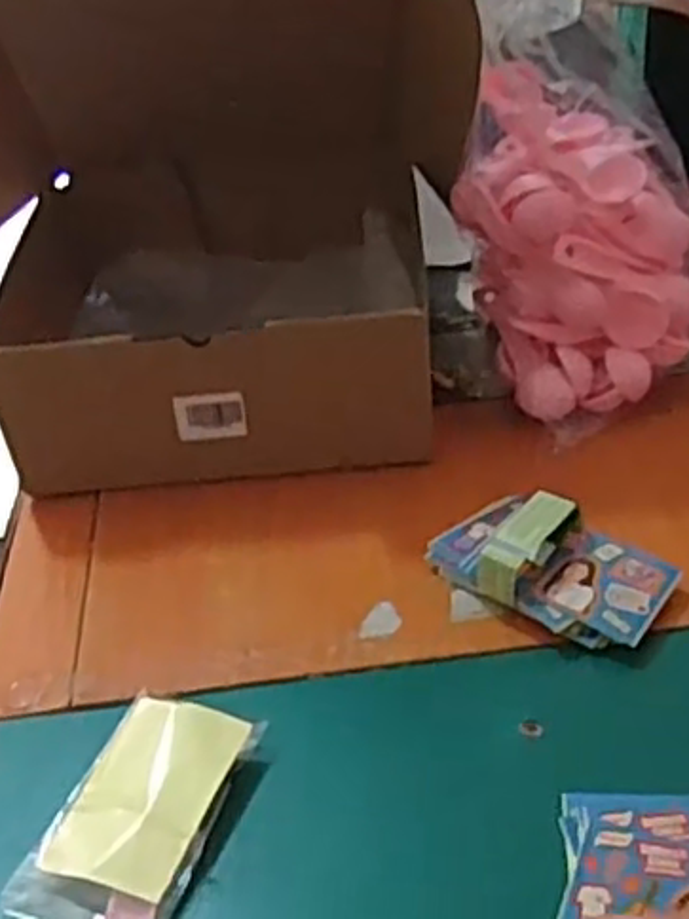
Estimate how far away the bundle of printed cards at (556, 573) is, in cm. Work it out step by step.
Edge pixels: (445, 529), (650, 629)
True size ≈ 11.7 cm
Apparent size = √((650 − 445)² + (629 − 529)²) = 228 px
Focal length ≈ 1120 px
Distance = focal length × true size / apparent size = 1120 × 11.7 / 228 = 57.5 cm
